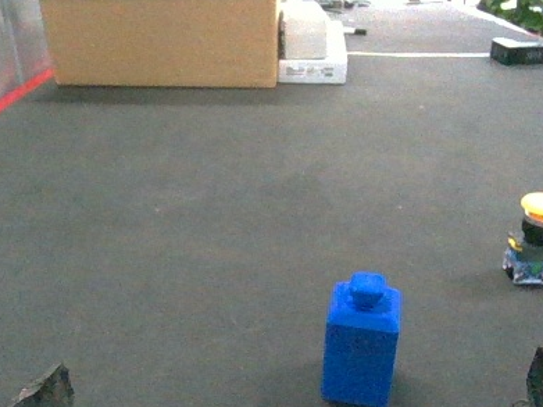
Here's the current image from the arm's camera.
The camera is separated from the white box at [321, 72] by 44.9 in.
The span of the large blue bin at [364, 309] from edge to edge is 1.7 in.
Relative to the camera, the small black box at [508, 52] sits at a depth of 51.0 in.
